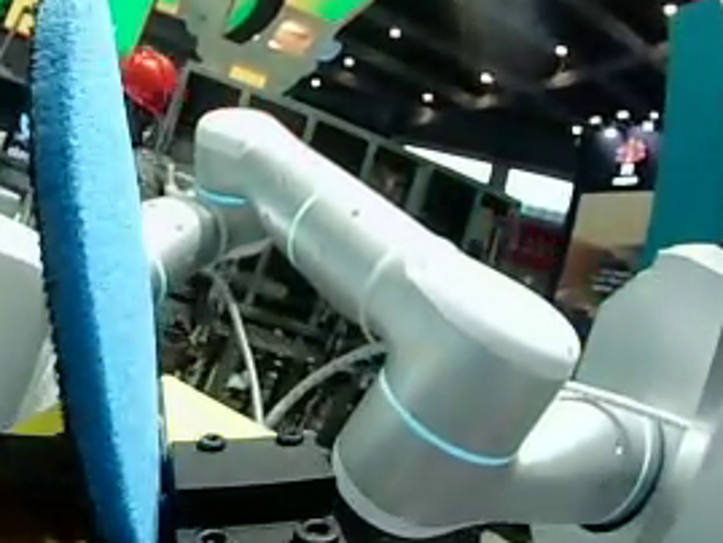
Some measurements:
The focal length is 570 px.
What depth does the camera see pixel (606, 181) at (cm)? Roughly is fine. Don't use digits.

seven hundred thirty-six centimetres

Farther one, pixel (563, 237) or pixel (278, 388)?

pixel (563, 237)

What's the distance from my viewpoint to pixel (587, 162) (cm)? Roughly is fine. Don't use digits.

seven hundred sixty-five centimetres

